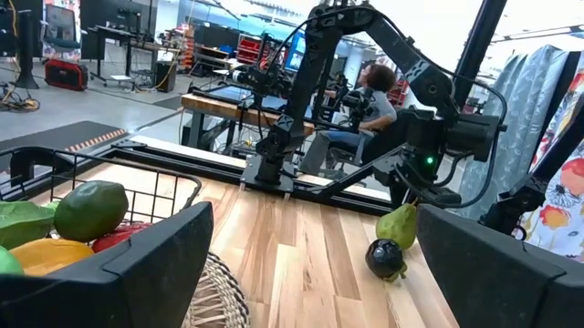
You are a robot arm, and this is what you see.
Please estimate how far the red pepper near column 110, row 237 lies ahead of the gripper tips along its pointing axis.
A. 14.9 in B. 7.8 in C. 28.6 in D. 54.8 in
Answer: B.
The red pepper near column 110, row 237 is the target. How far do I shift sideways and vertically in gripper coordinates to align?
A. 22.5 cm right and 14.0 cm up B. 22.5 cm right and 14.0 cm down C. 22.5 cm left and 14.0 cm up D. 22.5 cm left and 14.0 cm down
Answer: D.
